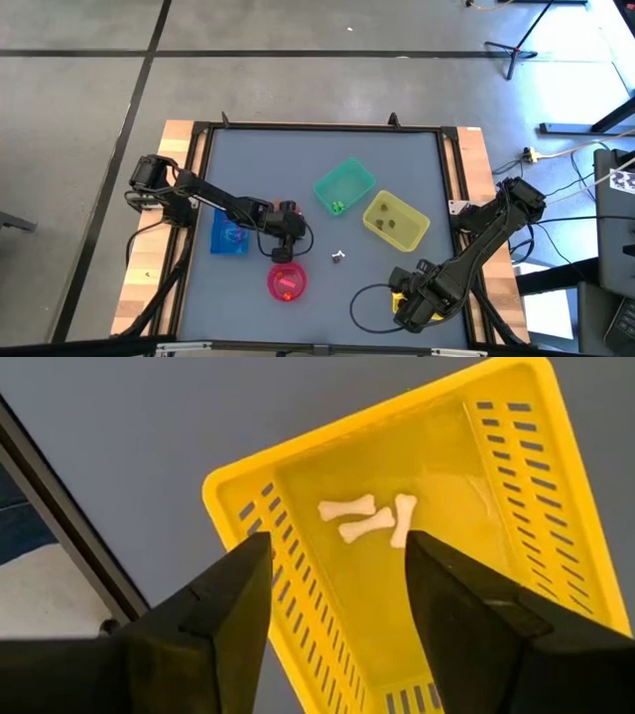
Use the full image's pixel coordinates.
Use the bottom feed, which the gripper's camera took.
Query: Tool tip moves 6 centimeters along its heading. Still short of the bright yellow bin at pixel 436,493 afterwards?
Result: Yes.
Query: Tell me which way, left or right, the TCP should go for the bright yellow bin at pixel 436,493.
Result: For alignment with the bright yellow bin at pixel 436,493, the direction of travel is right.
